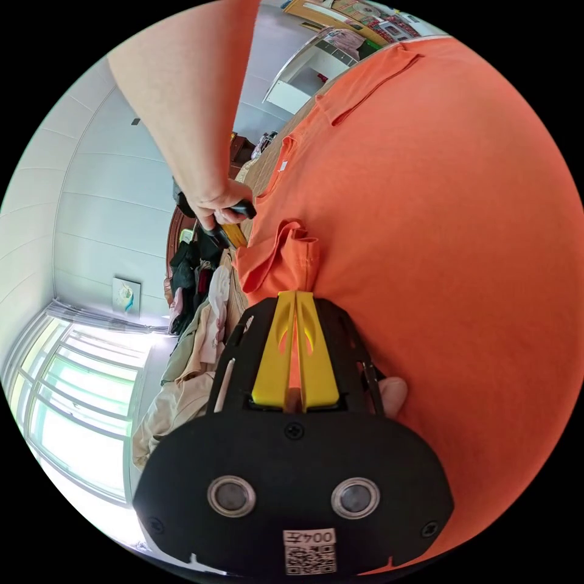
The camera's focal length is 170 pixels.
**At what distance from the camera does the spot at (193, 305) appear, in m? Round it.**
1.41

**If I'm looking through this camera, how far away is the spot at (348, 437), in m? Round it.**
0.04

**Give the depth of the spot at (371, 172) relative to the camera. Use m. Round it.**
0.16

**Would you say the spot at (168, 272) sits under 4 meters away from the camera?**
Yes.

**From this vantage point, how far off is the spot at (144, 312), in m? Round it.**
2.29

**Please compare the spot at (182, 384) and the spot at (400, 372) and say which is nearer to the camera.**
spot at (400, 372)

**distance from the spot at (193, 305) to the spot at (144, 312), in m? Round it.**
1.91

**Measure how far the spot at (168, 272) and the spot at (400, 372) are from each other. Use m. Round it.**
2.83

